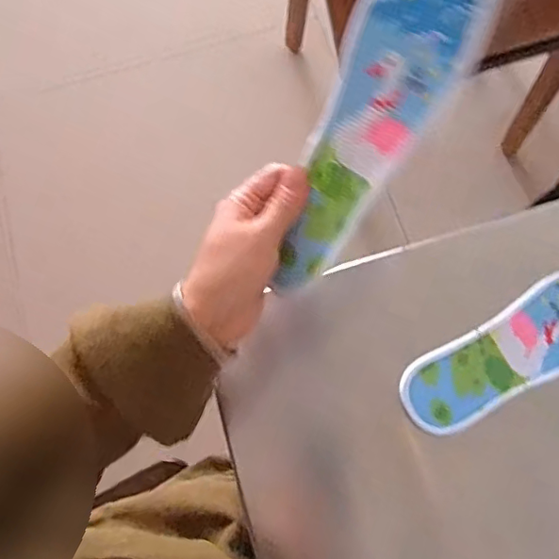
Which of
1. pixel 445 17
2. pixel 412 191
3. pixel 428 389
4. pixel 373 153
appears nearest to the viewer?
pixel 445 17

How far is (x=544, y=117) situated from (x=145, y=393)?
0.973 metres

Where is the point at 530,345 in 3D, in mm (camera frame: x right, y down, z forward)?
(203, 53, 445)

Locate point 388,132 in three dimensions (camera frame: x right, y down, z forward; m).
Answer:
(0.063, -0.084, 0.312)

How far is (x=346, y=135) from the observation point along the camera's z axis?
326 mm

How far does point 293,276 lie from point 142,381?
0.354 ft

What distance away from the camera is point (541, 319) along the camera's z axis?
45.1 centimetres

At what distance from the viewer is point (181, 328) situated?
0.318m

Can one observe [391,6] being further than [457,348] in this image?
No

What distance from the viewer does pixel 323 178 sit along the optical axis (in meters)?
0.336

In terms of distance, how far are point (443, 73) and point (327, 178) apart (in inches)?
3.46

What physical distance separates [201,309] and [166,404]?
0.067 m

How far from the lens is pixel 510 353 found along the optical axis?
44.4 centimetres

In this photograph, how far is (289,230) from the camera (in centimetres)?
34.6

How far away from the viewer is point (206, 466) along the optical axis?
0.555 m

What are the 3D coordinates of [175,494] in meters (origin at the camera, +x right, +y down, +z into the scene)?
(-0.092, 0.191, 0.510)

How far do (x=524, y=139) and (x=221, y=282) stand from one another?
978 millimetres

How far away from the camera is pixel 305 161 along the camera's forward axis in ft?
1.122

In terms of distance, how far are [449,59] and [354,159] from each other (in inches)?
2.93

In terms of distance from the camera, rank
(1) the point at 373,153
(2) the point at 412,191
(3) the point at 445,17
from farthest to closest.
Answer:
1. (2) the point at 412,191
2. (1) the point at 373,153
3. (3) the point at 445,17

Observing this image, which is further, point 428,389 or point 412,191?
point 412,191

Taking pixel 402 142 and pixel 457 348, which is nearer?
pixel 402 142

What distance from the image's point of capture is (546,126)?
1.030 m
